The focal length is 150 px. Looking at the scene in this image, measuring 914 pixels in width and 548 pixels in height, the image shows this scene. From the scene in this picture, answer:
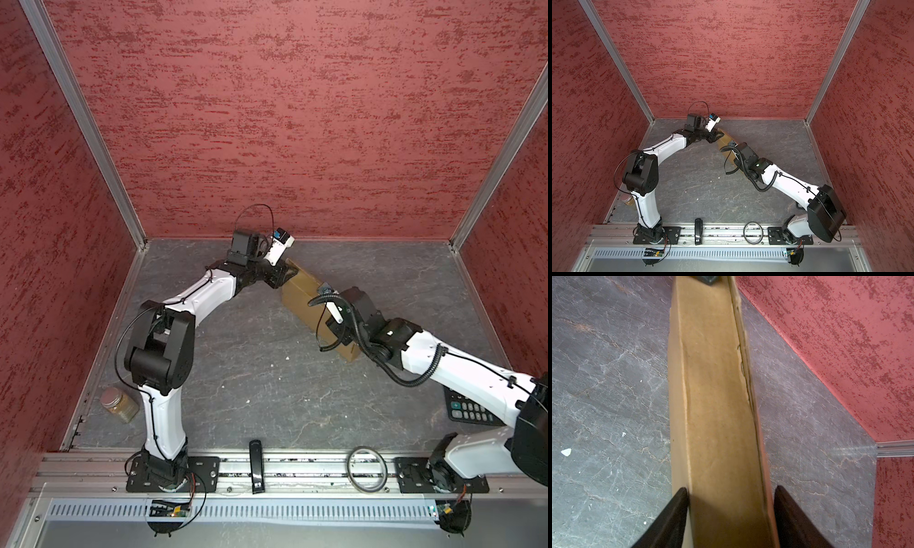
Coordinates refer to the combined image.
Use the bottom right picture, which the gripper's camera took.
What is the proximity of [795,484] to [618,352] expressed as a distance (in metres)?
0.40

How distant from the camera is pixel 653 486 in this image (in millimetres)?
213

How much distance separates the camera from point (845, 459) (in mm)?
424

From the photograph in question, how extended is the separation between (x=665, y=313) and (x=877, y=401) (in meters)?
0.59

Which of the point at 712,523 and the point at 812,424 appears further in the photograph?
the point at 812,424

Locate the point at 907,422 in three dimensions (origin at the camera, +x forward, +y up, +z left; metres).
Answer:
(0.454, -0.027, -0.501)

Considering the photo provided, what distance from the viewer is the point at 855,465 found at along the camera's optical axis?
0.44 metres

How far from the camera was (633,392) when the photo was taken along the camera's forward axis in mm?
230

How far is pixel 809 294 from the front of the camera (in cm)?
35.9

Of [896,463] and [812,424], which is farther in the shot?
[896,463]

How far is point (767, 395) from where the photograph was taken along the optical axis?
355 mm

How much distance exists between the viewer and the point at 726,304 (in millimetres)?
131

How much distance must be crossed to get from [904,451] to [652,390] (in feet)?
2.39

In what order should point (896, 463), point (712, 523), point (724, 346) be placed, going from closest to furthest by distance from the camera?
point (712, 523), point (724, 346), point (896, 463)

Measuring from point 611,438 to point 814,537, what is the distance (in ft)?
0.80

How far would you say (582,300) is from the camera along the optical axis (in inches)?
8.96

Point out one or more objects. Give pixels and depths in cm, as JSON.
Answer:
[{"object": "paper box", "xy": [716, 394], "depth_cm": 10.6}]

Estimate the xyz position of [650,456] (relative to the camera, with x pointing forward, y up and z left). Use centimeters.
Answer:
(21.9, -6.1, 12.0)
